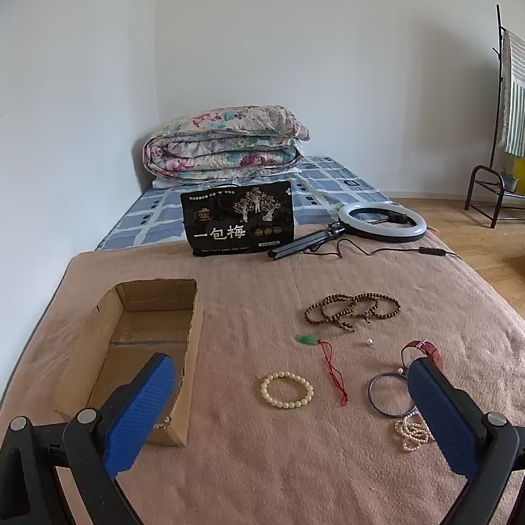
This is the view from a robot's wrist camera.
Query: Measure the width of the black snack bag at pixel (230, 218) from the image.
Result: 5.8 inches
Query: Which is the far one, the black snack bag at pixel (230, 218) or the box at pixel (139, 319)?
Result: the black snack bag
